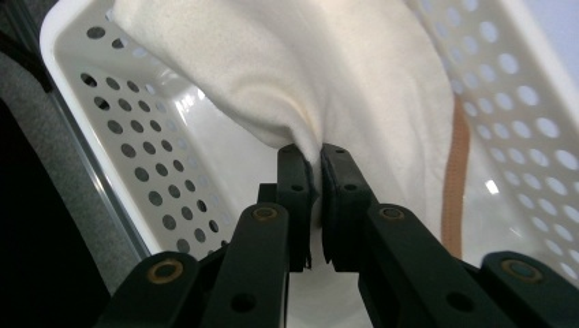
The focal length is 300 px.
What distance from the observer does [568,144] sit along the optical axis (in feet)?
0.35

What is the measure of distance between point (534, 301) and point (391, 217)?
0.097ft

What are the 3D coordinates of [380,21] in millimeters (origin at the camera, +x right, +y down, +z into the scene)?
(47, -74, 153)

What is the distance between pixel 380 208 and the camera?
0.08 metres

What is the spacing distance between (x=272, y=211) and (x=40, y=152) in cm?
133.9

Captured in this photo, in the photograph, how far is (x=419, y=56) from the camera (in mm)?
159

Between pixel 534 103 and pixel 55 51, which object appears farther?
pixel 55 51

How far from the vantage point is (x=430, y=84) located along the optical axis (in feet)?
0.53

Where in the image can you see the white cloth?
(328,75)

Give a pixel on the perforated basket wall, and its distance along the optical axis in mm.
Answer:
[116,137], 149 mm

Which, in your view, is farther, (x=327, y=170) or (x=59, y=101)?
(x=59, y=101)

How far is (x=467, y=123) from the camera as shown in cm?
16.8

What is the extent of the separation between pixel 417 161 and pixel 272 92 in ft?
0.34

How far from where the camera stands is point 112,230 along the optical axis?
1.06m

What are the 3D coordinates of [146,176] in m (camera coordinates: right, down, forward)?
(-0.074, 0.007, 0.153)

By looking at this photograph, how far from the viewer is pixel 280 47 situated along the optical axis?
103 millimetres

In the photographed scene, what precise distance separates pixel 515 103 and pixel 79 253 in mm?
1196

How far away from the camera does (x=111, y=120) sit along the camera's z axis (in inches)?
5.98

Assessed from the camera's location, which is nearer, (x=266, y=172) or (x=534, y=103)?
(x=534, y=103)
